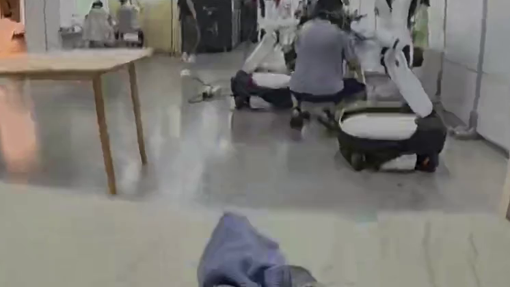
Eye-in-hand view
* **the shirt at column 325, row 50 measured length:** 2 ft
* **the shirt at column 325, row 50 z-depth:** 10 ft
